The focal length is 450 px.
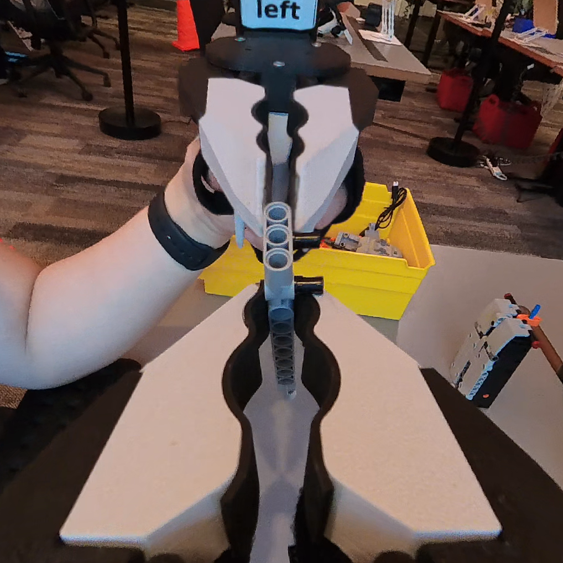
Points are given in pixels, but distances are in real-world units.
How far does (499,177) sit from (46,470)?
3.494 m

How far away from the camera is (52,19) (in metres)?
3.054

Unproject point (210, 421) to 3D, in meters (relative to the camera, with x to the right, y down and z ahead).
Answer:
(-0.013, 0.027, 0.081)

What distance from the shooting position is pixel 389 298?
0.572 m

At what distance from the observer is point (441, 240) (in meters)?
2.327

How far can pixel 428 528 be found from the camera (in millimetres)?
61

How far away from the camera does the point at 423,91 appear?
492.3cm

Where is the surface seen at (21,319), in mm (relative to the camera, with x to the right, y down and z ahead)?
(-218, 35, 377)

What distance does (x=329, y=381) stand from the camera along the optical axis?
0.304ft

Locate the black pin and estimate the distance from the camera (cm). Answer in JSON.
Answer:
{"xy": [309, 282], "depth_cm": 12.5}

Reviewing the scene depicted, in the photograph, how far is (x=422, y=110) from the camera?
4.302 meters

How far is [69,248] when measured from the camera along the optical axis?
184.2 centimetres
